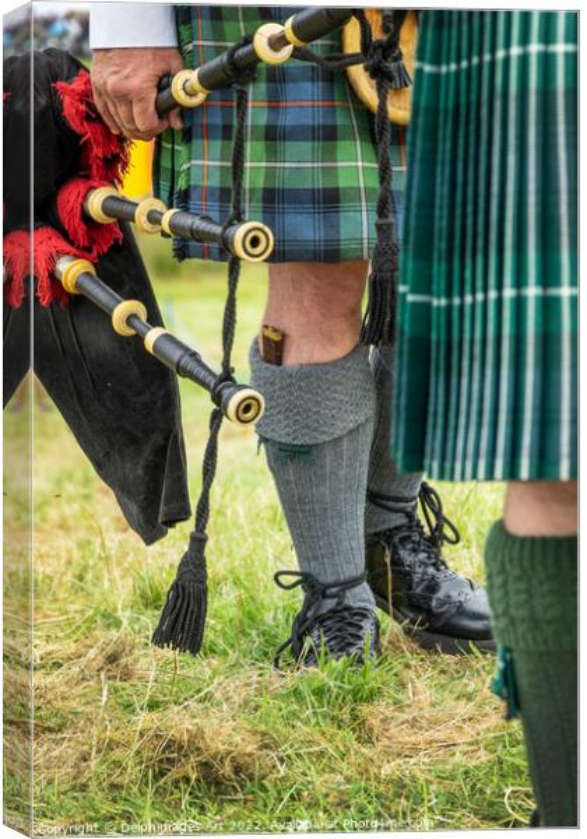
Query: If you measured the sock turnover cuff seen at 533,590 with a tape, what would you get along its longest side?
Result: 137 mm.
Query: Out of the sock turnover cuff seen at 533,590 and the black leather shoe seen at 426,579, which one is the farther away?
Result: The black leather shoe.
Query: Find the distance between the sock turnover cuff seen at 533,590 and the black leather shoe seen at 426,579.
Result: 852 mm.
